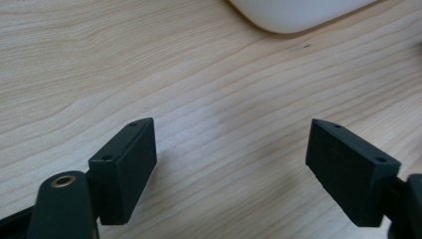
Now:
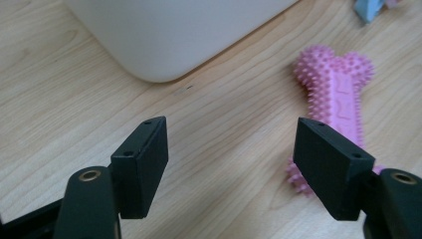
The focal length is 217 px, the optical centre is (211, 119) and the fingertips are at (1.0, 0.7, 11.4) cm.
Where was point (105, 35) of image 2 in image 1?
out of view
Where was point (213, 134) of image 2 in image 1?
[338, 100]
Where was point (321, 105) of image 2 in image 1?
out of view
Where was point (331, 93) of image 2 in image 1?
out of view
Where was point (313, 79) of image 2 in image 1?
out of view
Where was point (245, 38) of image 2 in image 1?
[367, 7]
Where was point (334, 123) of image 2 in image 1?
out of view
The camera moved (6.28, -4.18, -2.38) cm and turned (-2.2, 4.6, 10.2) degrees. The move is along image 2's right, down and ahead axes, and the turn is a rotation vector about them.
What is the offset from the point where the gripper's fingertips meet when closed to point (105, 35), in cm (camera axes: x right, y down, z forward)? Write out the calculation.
Match in image 1: out of view, so can't triangulate
Depth by eye ~ 14.7 cm
Right of the camera = (x - centre x) * depth / focal length = (105 - 211) * 14.7 / 217 = -7.2 cm
Down from the camera = (y - centre y) * depth / focal length = (35 - 119) * 14.7 / 217 = -5.7 cm
From the fingertips = (right, down, depth) - fingertips = (-7.2, -5.7, 14.7) - (1.0, 0.7, 11.4) = (-8.2, -6.4, 3.3) cm
Between the fingers? no
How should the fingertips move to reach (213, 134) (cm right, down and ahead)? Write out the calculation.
Match in image 1: (338, 100)
Lens distortion: small
Without the rotation = (338, 100) rotated by (2.2, -4.6, -10.2) degrees = (311, 73)
Parallax in x = 311 - 213 = 98 px
Pixels from centre = 311 - 211 = 100 px
Depth = (focal length * move right - pixels from centre * move ahead) / parallax = (217 * 6.28 - 100 * (-2.38)) / 98 = (1362.76 - (-238)) / 98 = 1600.76 / 98 = 16.3 cm
Right of the camera = (x - centre x) * depth / focal length = (213 - 211) * 16.3 / 217 = 0.2 cm
Down from the camera = (y - centre y) * depth / focal length = (134 - 119) * 16.3 / 217 = 1.1 cm
From the fingertips = (right, down, depth) - fingertips = (0.2, 1.1, 16.3) - (1.0, 0.7, 11.4) = (-0.8, 0.4, 4.9) cm
Between the fingers? no
